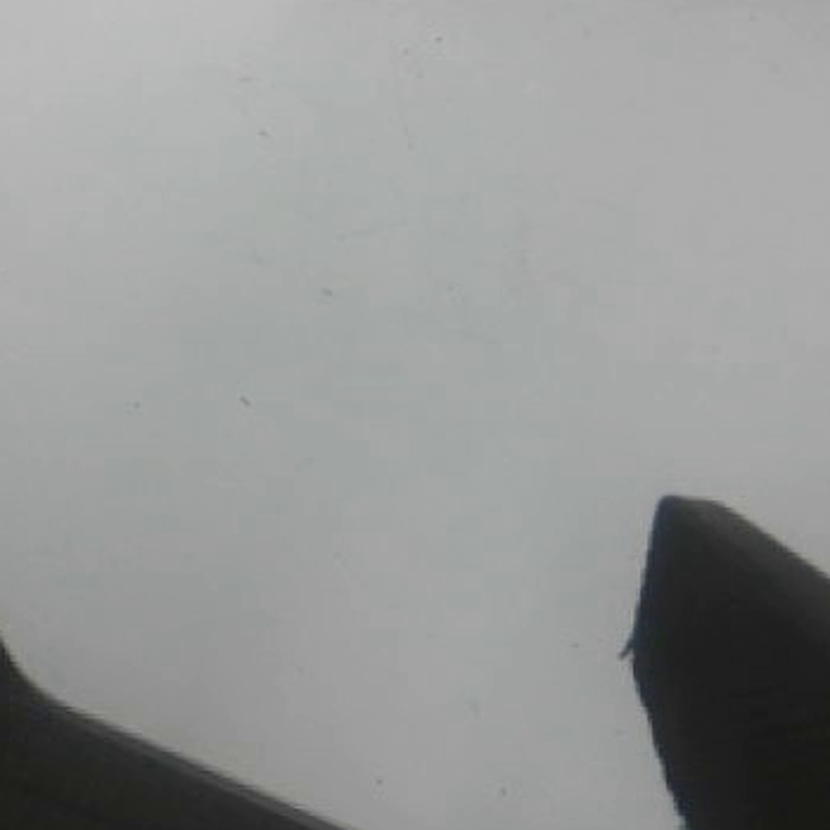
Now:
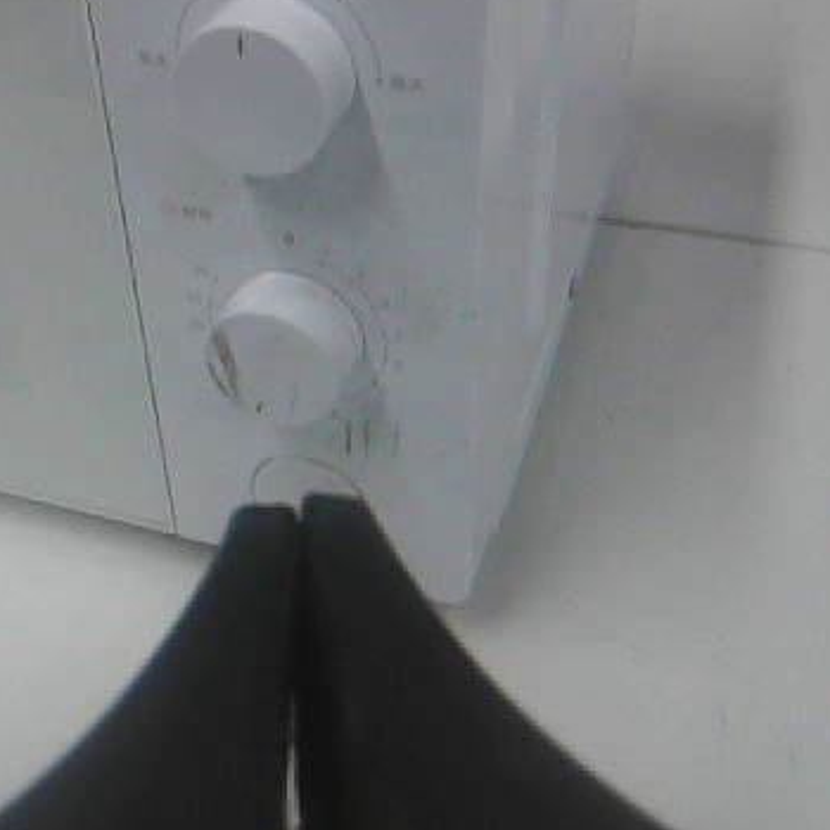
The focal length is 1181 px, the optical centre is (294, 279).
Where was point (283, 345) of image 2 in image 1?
out of view
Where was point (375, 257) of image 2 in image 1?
out of view
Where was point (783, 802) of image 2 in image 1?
[579, 56]
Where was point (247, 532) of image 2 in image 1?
on the gripper
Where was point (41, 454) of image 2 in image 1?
out of view
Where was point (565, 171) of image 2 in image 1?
out of view
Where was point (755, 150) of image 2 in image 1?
out of view
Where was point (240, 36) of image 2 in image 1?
out of view
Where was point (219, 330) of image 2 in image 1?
out of view
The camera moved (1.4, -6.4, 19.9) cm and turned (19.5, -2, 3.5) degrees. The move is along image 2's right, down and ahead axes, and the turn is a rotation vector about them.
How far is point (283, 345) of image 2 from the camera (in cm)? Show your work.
Match in image 1: out of view, so can't triangulate
Depth: about 28.5 cm
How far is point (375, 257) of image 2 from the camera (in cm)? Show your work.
Match in image 1: out of view, so can't triangulate
Depth: about 28.1 cm
